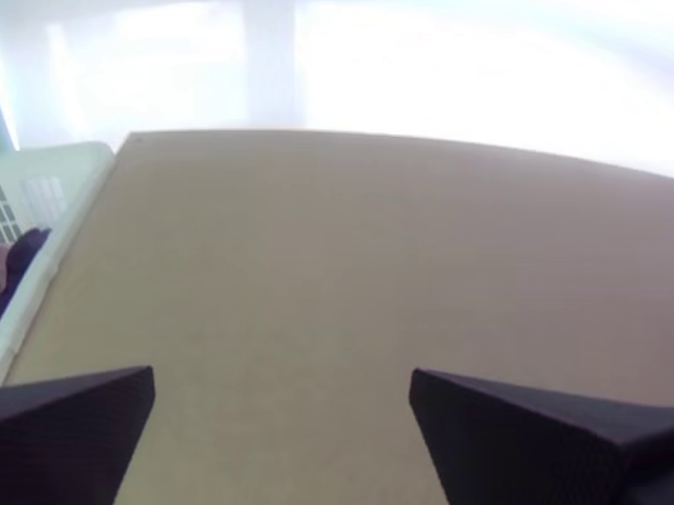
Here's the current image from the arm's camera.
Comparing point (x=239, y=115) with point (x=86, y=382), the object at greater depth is point (x=239, y=115).
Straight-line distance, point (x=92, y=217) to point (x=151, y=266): 115 mm.
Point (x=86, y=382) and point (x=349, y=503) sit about 219 mm from each other.
